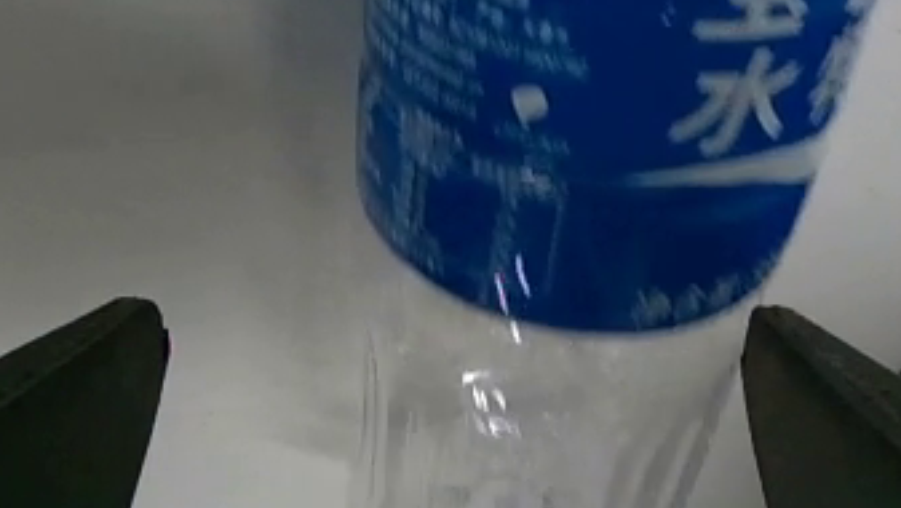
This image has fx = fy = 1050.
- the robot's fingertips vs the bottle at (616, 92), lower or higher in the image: Lower.
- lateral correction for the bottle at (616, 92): Right by 0.020 metres.
